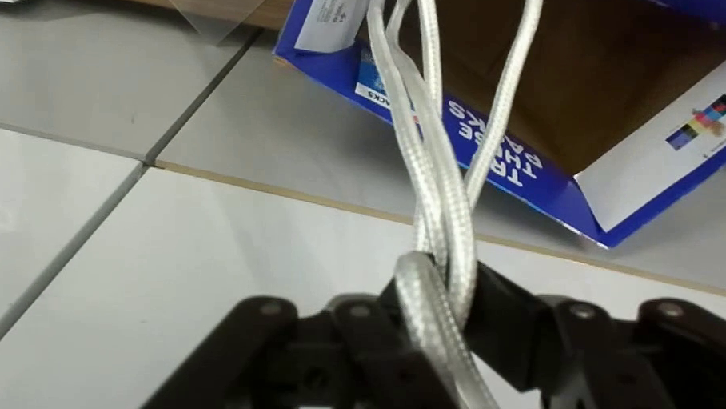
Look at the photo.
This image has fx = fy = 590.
For this photo, is the spot at (x=15, y=76) or the spot at (x=216, y=216) closer to the camera? Answer in JSON.
=> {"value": "spot at (x=216, y=216)"}
Depth estimate for the spot at (x=114, y=78), please. Use metres. A rough figure will do. Answer in JSON.
=> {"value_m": 0.46}
Work out how far the spot at (x=96, y=156) is from the camera's viewpoint. Use metres. A rough figure will do. Answer in JSON.
=> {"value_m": 0.37}
Which one is farther, camera-wise: the spot at (x=592, y=272) or the spot at (x=228, y=377)? Answer in JSON.
=> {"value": "spot at (x=592, y=272)"}
what's the real distance the spot at (x=169, y=190) to the spot at (x=96, y=156)
Use metres. A rough figure will do. Answer in JSON.
=> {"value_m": 0.06}
